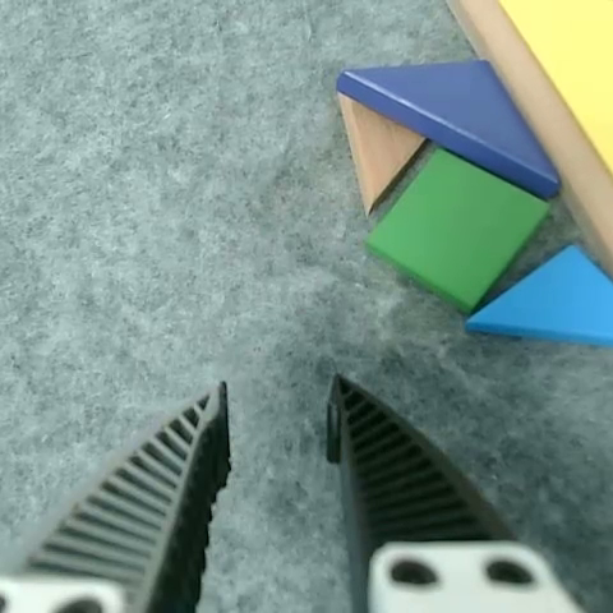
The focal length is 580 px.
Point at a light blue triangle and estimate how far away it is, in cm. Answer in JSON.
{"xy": [574, 303], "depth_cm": 13.5}
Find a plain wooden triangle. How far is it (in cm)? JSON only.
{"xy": [377, 148], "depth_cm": 16.3}
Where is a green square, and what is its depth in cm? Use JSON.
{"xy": [459, 227], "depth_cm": 14.8}
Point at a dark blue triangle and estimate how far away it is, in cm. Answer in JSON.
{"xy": [451, 110], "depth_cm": 15.6}
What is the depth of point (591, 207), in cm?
14.4
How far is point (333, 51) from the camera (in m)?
0.18
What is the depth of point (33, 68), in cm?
20.5
